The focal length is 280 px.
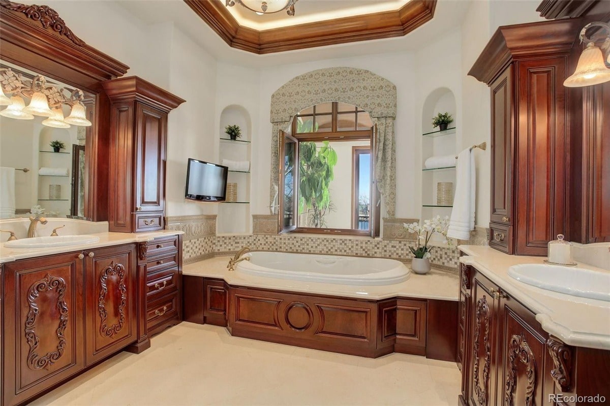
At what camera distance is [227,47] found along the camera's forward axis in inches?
137

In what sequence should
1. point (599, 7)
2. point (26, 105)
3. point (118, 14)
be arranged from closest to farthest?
point (599, 7)
point (26, 105)
point (118, 14)

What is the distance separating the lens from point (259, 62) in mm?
3836

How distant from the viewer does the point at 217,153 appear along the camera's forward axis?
373 centimetres

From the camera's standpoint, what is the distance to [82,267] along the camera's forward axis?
195cm

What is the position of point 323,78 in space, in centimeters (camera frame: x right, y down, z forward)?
(24, -162, 369)

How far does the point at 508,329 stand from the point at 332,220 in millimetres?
3099

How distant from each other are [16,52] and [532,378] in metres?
3.39

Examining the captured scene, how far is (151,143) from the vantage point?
2.78 m

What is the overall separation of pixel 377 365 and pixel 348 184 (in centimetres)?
247

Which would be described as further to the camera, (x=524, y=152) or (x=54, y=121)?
(x=54, y=121)

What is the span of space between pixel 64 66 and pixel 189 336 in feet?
8.27

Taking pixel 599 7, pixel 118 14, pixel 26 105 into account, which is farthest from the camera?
pixel 118 14

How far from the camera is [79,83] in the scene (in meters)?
2.44

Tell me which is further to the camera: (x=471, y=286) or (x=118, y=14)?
(x=118, y=14)

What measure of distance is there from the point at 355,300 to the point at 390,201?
1.52 meters

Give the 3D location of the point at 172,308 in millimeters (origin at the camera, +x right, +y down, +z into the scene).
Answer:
(-1332, 1064, 2859)

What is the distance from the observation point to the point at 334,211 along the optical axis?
13.8 feet

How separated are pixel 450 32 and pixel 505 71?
1578 mm

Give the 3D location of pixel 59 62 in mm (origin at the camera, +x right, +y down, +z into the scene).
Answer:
(-1917, -1098, 2217)

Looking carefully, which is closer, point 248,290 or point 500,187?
point 500,187

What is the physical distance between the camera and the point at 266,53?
142 inches

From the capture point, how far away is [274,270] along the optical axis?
2738mm
